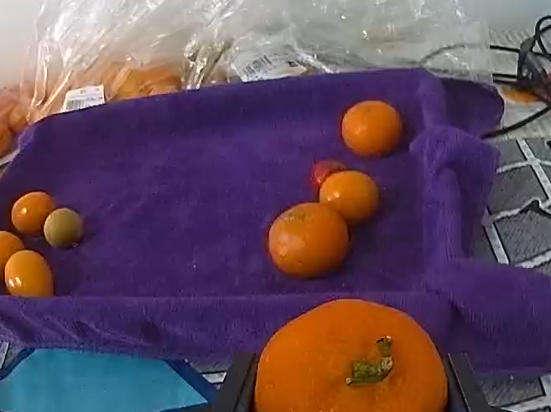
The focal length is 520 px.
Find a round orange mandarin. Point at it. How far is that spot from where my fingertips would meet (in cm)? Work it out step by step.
Where the fingertips would meet: at (355, 377), depth ≈ 12.9 cm
Round orange mandarin: at (350, 394), depth ≈ 9.6 cm
Forward = object depth - fingertip depth = 9.6 - 12.9 = -3.3 cm
Right of the fingertips ≈ -0.1 cm
Down from the fingertips ≈ -0.6 cm
Distance = √(forward² + right² + down²) = √((-3.3)² + (-0.1)² + (-0.6)²) = 3.4 cm
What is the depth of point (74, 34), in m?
0.42
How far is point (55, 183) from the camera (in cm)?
36.2
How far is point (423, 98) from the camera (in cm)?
33.2
